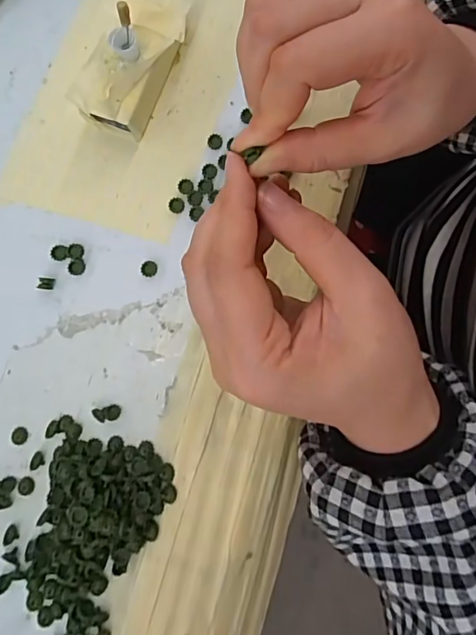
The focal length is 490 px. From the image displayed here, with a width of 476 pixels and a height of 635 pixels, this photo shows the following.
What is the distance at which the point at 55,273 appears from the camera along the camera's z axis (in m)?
0.281

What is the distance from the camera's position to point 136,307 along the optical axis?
282 millimetres

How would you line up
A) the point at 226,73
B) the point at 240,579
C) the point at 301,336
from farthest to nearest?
the point at 240,579 > the point at 226,73 > the point at 301,336

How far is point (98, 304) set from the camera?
11.13 inches

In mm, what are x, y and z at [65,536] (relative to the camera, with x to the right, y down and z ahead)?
(-84, 92, 287)

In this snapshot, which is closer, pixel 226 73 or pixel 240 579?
pixel 226 73

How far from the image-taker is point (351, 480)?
0.760ft

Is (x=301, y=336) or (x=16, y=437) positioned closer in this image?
(x=301, y=336)

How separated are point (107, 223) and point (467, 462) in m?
0.203

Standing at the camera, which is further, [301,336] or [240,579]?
[240,579]

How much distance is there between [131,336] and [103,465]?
60 millimetres

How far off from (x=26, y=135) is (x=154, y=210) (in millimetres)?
91

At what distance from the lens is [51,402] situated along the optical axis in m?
0.288

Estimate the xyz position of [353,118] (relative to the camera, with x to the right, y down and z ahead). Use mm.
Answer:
(47, -82, 181)

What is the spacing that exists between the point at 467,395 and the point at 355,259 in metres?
0.090

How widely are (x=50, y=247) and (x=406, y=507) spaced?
8.25 inches

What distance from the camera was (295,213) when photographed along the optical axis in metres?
0.187

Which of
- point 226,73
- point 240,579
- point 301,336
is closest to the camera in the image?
point 301,336

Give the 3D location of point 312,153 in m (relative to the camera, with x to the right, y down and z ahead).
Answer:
(0.029, -0.066, 0.179)

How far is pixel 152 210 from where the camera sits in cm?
27.5

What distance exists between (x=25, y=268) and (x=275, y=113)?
182 millimetres

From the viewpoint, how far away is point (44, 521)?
0.292 m

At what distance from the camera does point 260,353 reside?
185mm
